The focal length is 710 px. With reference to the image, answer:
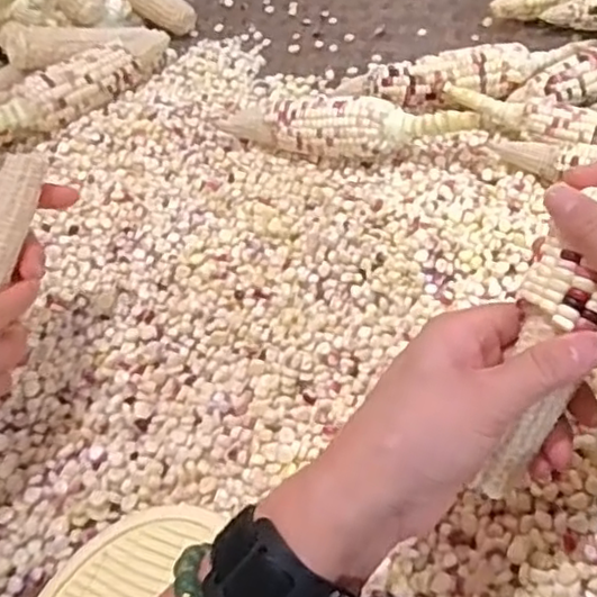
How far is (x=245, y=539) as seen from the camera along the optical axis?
0.982ft

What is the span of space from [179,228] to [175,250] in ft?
0.078

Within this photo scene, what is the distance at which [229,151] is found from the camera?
25.01 inches

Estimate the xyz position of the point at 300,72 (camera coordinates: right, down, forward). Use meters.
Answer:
(0.002, -0.234, 0.710)

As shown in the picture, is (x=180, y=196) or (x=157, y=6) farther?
(x=157, y=6)

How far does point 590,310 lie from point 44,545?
0.358 meters

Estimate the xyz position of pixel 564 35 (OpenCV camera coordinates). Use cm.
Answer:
(26.8, -26.5, 65.8)

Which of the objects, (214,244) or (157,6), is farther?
(157,6)

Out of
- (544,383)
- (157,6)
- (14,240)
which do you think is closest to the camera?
(544,383)

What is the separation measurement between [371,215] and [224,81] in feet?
0.871

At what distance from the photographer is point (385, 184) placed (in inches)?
22.72

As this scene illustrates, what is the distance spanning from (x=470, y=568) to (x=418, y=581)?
0.095ft

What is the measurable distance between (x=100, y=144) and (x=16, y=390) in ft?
0.827

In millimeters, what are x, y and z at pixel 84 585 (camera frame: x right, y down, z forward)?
(-104, 140, 395)

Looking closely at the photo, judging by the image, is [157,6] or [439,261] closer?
[439,261]

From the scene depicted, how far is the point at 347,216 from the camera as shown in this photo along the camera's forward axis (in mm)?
556

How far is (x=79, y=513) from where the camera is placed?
0.479m

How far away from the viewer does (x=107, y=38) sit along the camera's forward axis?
739 mm

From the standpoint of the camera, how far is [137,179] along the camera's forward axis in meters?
0.645

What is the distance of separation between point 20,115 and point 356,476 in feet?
1.794

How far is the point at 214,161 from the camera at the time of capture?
2.081ft

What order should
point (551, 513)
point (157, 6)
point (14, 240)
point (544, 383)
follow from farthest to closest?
point (157, 6) → point (14, 240) → point (551, 513) → point (544, 383)

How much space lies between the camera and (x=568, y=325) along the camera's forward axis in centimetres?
30.2
